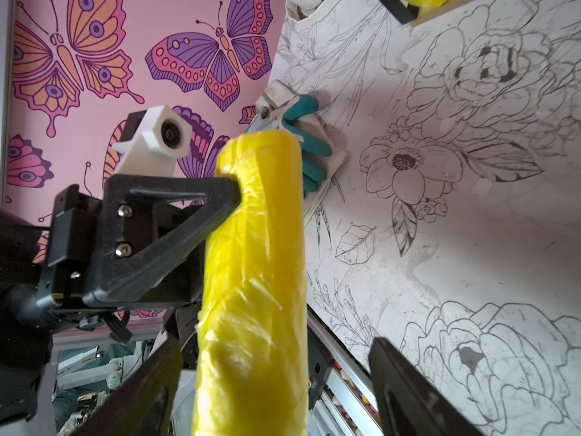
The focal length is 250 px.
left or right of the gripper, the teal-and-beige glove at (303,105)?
Right.
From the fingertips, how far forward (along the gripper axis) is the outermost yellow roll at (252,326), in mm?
10 millimeters.
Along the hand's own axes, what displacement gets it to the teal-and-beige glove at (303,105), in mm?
36 millimeters right, 63 millimeters up and 289 millimeters forward.
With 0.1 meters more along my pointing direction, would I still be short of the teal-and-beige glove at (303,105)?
Yes.
